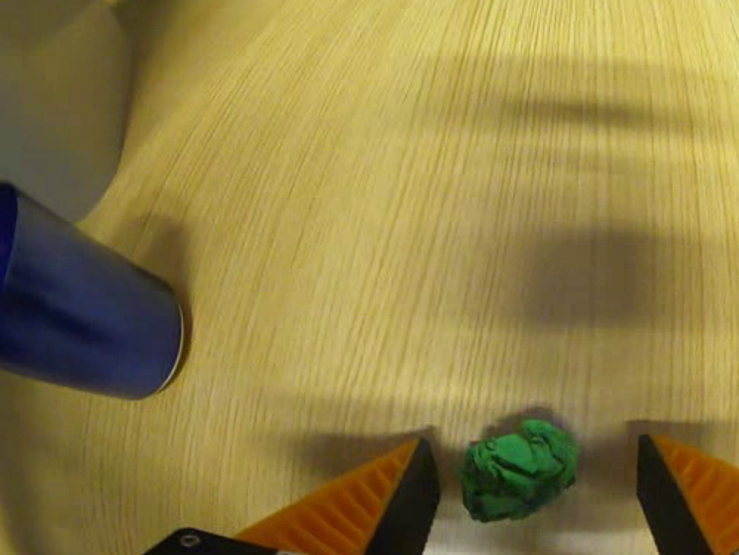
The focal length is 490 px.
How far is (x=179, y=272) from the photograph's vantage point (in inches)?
8.22

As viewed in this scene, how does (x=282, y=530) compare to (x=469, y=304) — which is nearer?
(x=282, y=530)

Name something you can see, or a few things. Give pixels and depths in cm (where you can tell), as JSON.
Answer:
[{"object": "green crumpled paper ball", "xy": [521, 471], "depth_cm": 12.7}, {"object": "blue pop can", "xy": [46, 294]}, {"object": "wooden desktop", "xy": [578, 145], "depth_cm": 17.5}]

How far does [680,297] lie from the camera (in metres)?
0.142

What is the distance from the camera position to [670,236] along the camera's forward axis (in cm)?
15.1

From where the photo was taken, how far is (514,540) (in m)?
0.133

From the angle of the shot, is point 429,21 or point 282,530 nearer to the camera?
point 282,530

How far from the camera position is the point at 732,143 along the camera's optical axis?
0.155 meters

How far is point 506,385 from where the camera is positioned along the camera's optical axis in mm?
151

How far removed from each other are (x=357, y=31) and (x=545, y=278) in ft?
0.621

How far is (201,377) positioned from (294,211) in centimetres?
8.8

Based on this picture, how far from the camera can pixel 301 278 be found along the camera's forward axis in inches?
7.42

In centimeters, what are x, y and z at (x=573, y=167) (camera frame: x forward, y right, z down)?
(17.2, 8.0, -5.0)

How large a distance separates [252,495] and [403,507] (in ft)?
0.257

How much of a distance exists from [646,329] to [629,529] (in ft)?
0.269

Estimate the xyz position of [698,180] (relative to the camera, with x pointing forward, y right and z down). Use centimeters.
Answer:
(15.4, 13.2, -4.5)

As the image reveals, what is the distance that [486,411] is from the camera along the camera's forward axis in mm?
151
